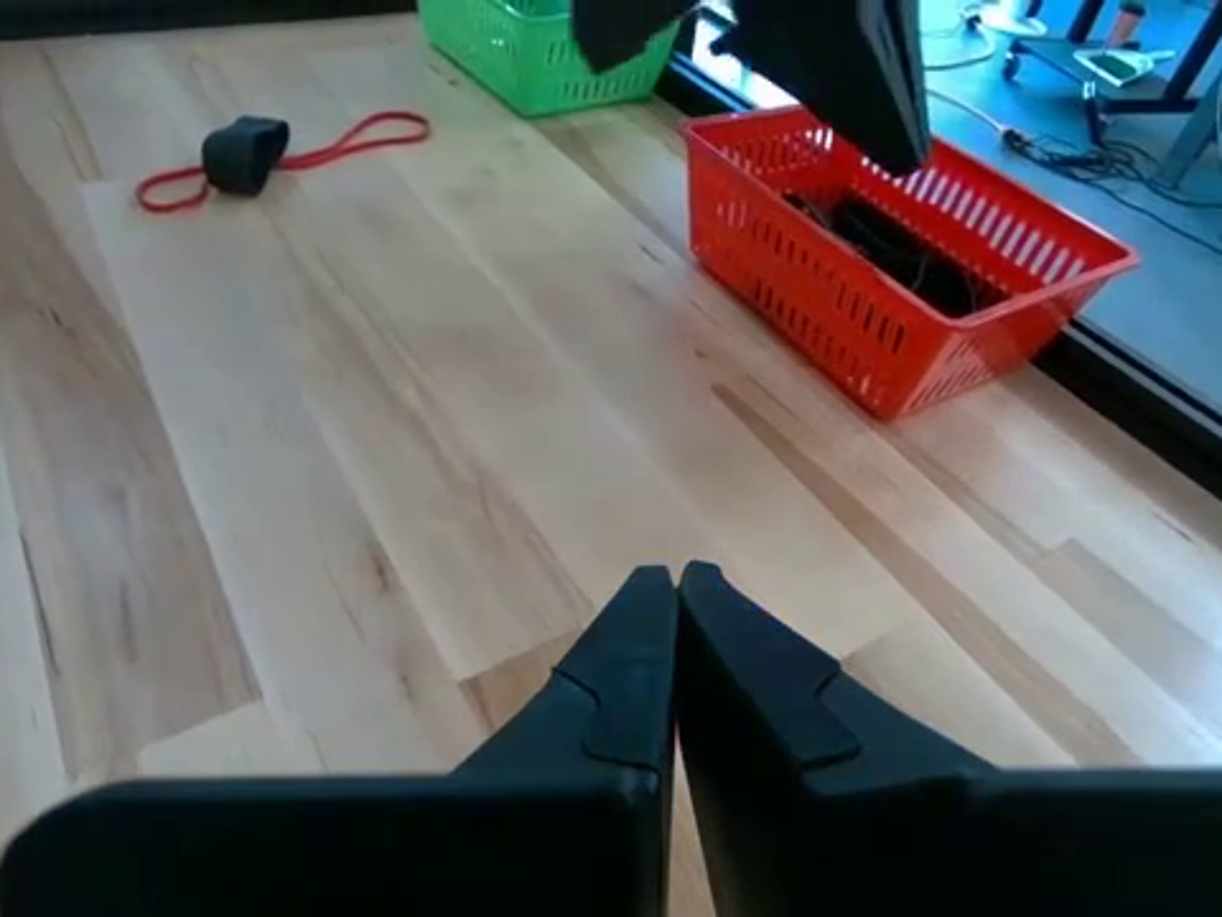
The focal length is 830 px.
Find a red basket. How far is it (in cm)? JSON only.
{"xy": [902, 355], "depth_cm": 28.2}
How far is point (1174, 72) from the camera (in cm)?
278.7
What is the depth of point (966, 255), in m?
0.358
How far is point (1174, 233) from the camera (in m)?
2.379
